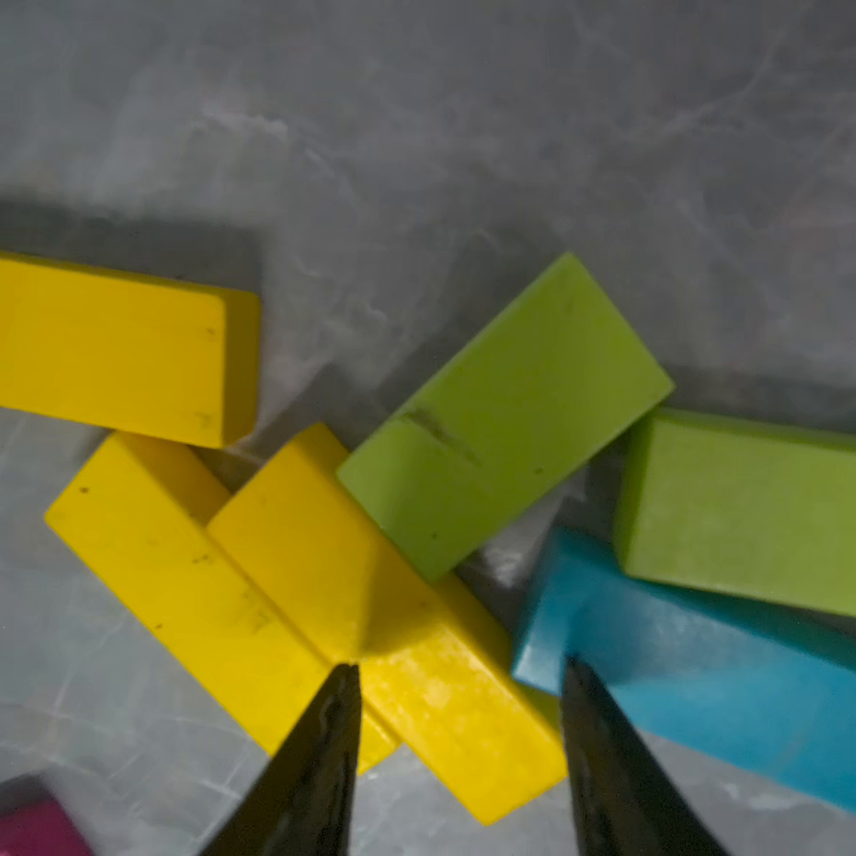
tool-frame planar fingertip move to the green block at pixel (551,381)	2.0cm to the right, 5.4cm up.
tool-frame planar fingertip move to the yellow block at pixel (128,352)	6.6cm to the left, 5.5cm up.
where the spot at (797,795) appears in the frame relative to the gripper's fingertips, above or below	Below.
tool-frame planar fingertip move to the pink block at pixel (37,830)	11.9cm to the left, 7.5cm down.
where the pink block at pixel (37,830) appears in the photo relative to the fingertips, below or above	Below.
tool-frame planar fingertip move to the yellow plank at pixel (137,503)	6.9cm to the left, 2.4cm up.
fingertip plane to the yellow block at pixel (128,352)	3.1cm.
